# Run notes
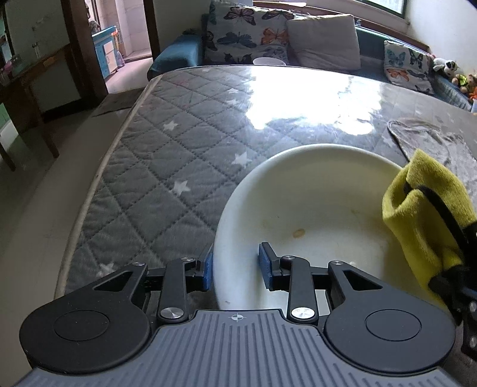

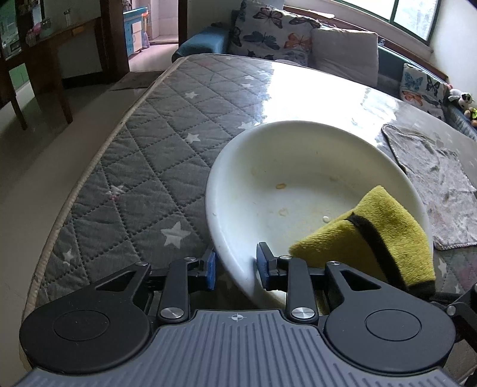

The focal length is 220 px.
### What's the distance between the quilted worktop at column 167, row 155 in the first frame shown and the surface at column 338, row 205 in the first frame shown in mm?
approx. 202mm

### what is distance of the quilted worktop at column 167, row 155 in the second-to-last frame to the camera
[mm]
approx. 262mm

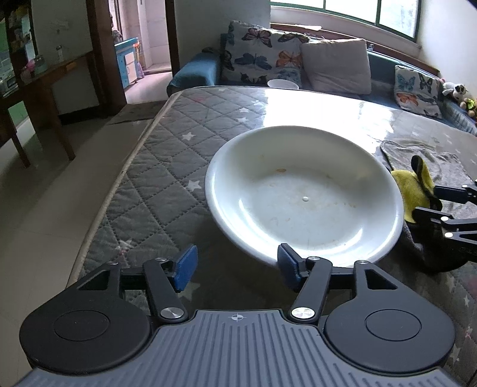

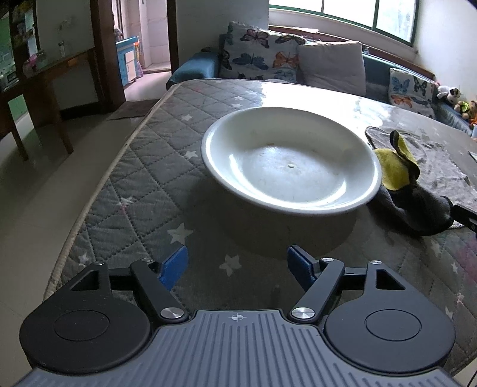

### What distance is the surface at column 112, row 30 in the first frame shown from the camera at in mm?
approx. 2084mm

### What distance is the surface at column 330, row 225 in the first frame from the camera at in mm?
approx. 183mm

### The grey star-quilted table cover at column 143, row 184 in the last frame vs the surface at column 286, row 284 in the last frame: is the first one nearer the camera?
nope

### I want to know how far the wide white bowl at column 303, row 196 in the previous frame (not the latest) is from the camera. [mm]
approx. 261mm

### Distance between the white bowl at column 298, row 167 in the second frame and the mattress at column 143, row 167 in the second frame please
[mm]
approx. 170mm

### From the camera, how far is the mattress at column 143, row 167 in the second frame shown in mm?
approx. 233mm

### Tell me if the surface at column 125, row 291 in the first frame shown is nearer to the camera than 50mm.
nope

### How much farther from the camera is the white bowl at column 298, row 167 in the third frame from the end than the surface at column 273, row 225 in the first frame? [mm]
55mm

